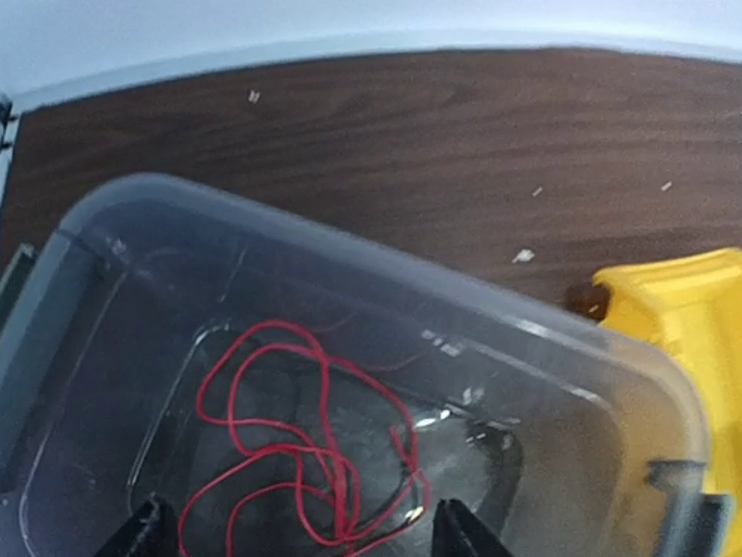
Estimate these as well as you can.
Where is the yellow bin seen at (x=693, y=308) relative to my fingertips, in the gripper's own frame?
right by 10.1 inches / down by 1.7 inches / forward by 6.4 inches
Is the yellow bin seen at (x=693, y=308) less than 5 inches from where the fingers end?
no
